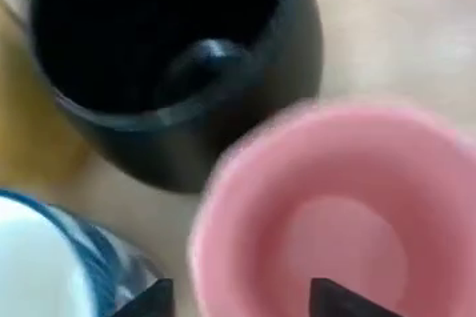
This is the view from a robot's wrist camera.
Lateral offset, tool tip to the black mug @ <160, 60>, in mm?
34 millimeters left

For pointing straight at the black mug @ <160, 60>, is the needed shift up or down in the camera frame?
Up

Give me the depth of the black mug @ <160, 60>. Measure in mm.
233 millimeters

